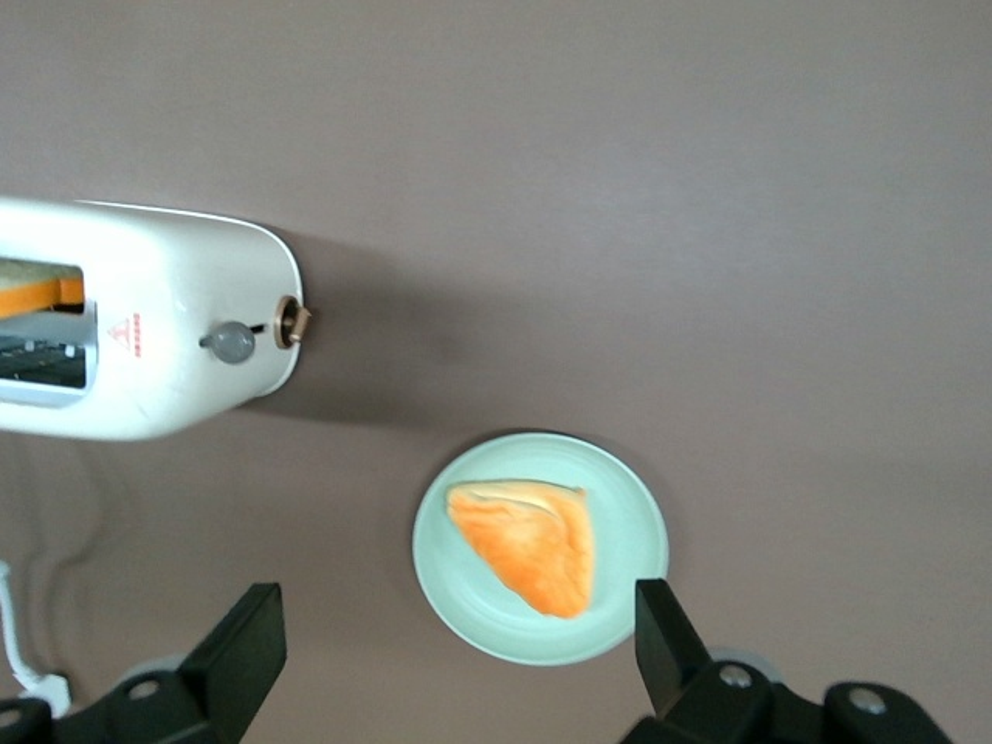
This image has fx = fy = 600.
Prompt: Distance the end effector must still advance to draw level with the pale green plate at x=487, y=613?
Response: 12.7 in ahead.

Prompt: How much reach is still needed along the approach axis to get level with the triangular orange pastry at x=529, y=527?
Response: Roughly 11.1 in.

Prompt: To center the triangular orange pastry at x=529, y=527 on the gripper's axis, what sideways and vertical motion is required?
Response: In the gripper's own frame, pointing the fingers straight at the triangular orange pastry at x=529, y=527 calls for a shift of 1.1 in to the right and 3.9 in down.

